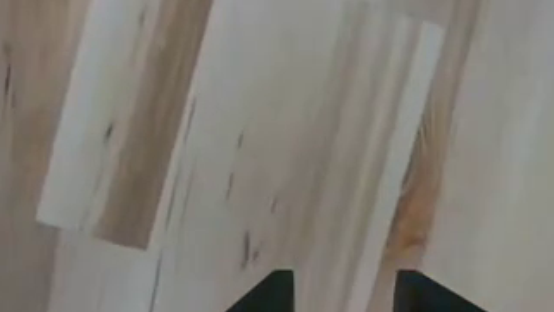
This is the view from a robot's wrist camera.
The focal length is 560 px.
Question: How far is pixel (x=389, y=309) from where the picture was taken (centimeters)?
Answer: 21.2 cm

Question: Estimate how far from the lens pixel (x=201, y=54) is. Answer in centimeters.
Answer: 21.5 cm

Question: I'd like the distance from the camera to pixel (x=26, y=123). Answer in centimeters.
Answer: 21.5 cm

